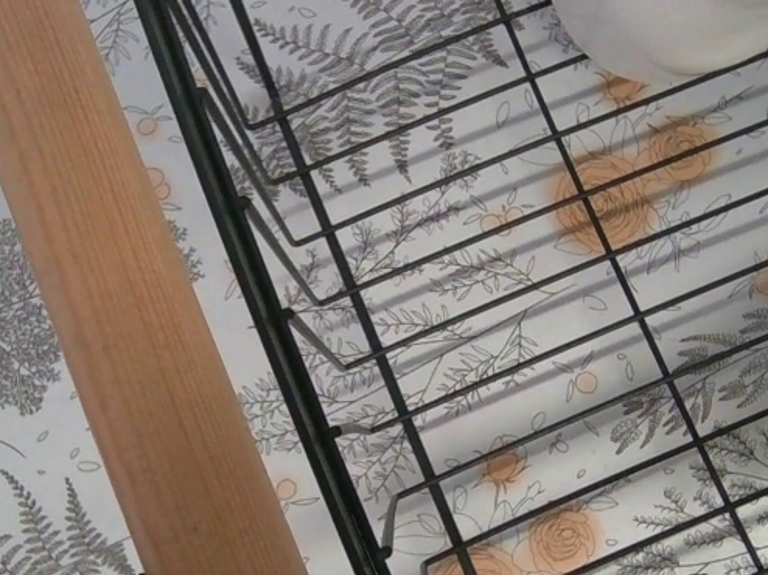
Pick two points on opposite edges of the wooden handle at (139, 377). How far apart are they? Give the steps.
True span ≈ 1.8 cm
Edges: (81, 401), (215, 347)
Apparent span = √((215 - 81)² + (401 - 347)²) = 144 px
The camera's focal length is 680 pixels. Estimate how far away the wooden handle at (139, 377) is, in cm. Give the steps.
Distance from the camera = focal length × true span / apparent span = 680 × 1.8 / 144 = 8.5 cm
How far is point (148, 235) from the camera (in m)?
0.088
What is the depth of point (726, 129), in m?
0.290
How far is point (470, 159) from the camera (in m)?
0.290
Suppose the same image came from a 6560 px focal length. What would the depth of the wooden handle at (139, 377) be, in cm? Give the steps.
Distance from the camera = focal length × true span / apparent span = 6560 × 1.8 / 144 = 82.0 cm
